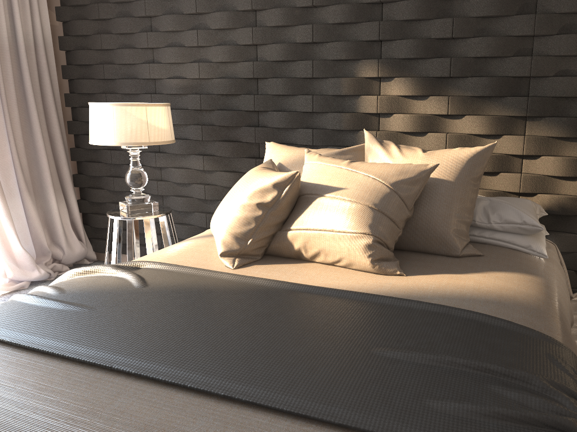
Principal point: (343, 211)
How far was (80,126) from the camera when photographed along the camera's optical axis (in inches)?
144

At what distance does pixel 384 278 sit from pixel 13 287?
2.73m

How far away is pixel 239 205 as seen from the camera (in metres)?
1.99

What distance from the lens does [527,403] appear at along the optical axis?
1101mm

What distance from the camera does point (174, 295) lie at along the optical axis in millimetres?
1605

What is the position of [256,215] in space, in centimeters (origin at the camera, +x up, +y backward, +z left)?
(-2, -197, 34)

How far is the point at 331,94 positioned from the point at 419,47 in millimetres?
577

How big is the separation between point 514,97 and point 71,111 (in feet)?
10.4

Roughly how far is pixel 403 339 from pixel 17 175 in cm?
312

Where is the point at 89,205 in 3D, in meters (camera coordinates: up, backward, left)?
(0.04, -3.78, 1.93)

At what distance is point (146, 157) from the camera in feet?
11.4

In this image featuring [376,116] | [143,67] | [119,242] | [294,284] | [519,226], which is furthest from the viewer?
[143,67]

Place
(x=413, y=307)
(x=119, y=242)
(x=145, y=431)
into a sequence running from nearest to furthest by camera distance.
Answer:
(x=145, y=431) < (x=413, y=307) < (x=119, y=242)

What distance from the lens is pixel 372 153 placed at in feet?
7.65

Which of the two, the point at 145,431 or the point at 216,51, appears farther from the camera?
the point at 216,51

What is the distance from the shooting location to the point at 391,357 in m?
1.24

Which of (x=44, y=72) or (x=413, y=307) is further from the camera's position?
(x=44, y=72)

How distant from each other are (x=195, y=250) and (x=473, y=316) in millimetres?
1258

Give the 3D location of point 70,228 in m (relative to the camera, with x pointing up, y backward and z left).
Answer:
(-0.13, -3.64, 2.00)

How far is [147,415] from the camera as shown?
42.5 inches

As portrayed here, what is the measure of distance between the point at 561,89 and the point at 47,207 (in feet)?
11.2

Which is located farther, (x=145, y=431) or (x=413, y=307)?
(x=413, y=307)

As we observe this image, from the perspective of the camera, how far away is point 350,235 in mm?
1856
